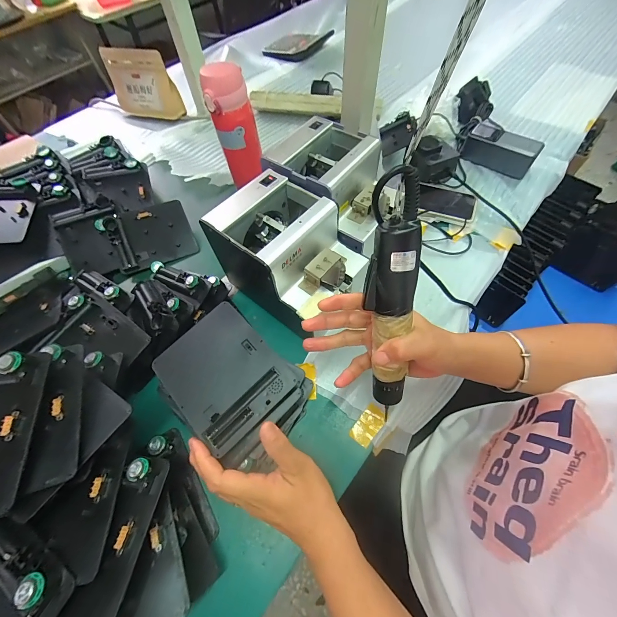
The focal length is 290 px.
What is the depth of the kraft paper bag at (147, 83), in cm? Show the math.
Edges: (99, 47), (186, 114)
Real size across the line of sight ~ 26.7 cm
Size in the image = sqrt((186 - 99)**2 + (114 - 47)**2) = 110 px
Distance = focal length * real size / size in the image = 290 * 26.7 / 110 = 70.4 cm
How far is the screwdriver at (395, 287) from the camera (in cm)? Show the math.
Edges: (401, 165), (380, 404)
Real size across the line of sight ~ 22.4 cm
Size in the image = sqrt((401 - 380)**2 + (404 - 165)**2) = 240 px
Distance = focal length * real size / size in the image = 290 * 22.4 / 240 = 27.1 cm
